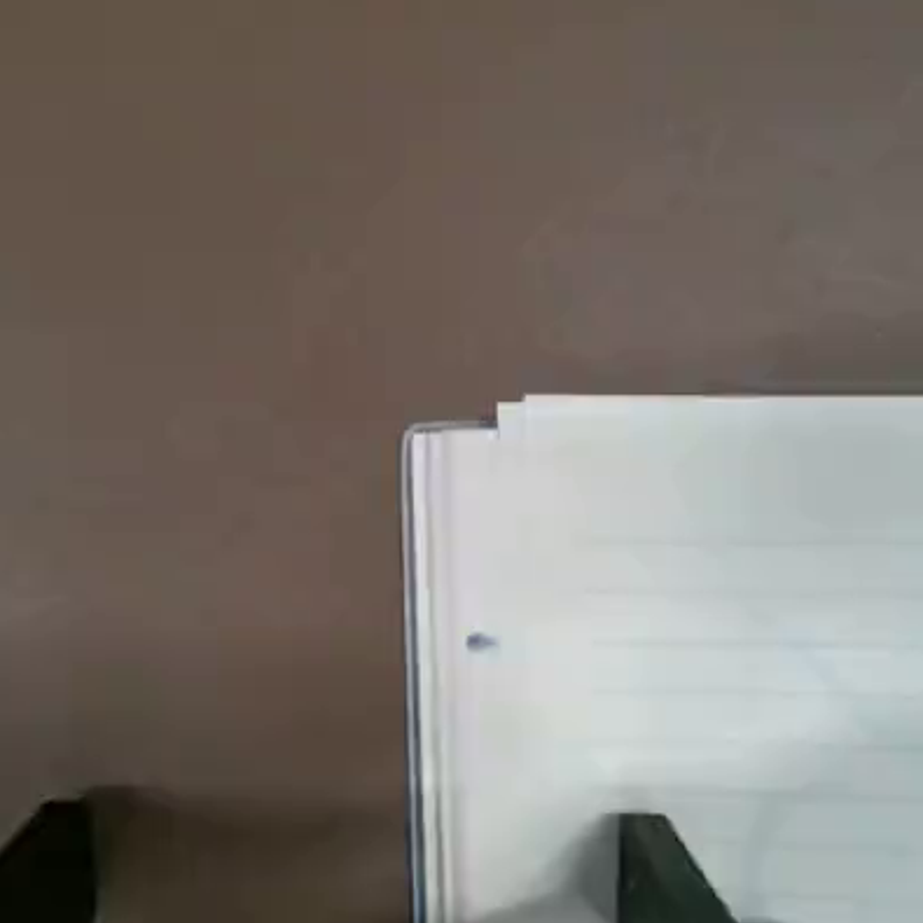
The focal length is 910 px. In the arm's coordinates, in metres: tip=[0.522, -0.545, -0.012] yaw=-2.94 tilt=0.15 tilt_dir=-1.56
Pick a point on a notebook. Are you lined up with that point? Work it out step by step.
Notebook: pixel (837, 632)
Where the gripper would land: (360, 820)
Error right in the picture ≈ 0.075 m
Error up in the picture ≈ 0.034 m
Picture right, in the arm's axes = (cos(yaw), sin(yaw)) = (cos(-2.94), sin(-2.94)) = (-0.980, -0.200)
Picture up, in the arm's axes = (-sin(yaw), cos(yaw)) = (0.200, -0.980)
Move = error right × picture right + error up × picture up = 0.075 × (-0.980, -0.200) + 0.034 × (0.200, -0.980) = (-0.067, -0.048) m
Goal = tip + move = (0.522, -0.545) + (-0.067, -0.048) = (0.455, -0.593) m
Length of the move = √((-0.067)² + (-0.048)²) = 0.082 m
Lined up (within 0.02 m)? 0.082 ≥ 0.02, so no
